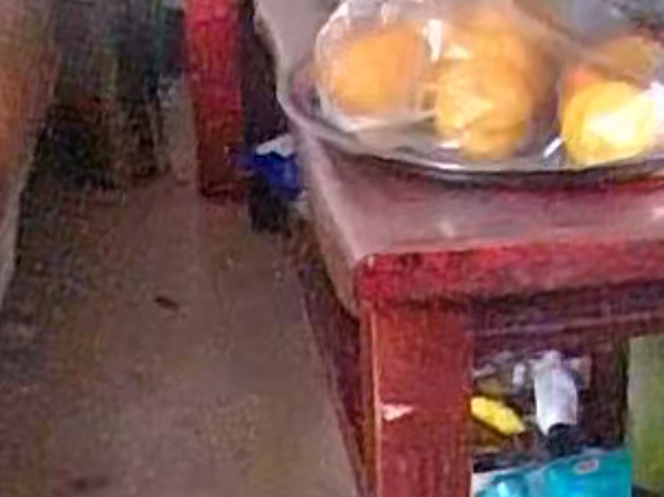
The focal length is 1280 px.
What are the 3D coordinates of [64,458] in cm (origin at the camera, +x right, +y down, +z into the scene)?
(-25.2, 20.0, 125.4)

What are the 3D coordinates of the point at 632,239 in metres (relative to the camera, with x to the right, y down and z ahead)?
(0.166, -0.005, 0.696)

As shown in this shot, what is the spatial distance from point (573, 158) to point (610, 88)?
0.046m

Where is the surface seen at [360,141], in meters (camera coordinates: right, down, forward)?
(0.017, -0.063, 0.752)

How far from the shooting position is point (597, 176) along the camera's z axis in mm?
729

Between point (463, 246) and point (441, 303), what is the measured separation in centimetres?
3.5

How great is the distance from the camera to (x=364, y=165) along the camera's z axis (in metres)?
0.757

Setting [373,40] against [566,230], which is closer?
[566,230]

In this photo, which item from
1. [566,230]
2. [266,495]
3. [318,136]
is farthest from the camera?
[266,495]

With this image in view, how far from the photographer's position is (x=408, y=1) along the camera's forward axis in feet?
2.423

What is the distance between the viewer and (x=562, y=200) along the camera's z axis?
0.709m

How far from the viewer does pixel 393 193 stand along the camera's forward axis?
75.0cm

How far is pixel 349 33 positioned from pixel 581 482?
351mm

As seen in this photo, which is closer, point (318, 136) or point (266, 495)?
point (318, 136)

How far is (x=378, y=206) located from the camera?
75.3 centimetres

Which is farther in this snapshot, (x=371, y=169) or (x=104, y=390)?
(x=104, y=390)

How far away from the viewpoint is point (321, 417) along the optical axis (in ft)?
3.910

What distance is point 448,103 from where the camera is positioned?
72.7 centimetres

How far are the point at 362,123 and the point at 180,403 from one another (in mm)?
576

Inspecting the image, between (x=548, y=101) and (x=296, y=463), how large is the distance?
21.60 inches

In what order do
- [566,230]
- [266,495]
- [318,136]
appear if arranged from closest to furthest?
[566,230] → [318,136] → [266,495]

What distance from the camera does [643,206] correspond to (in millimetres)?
723

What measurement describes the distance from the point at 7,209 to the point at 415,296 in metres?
0.631
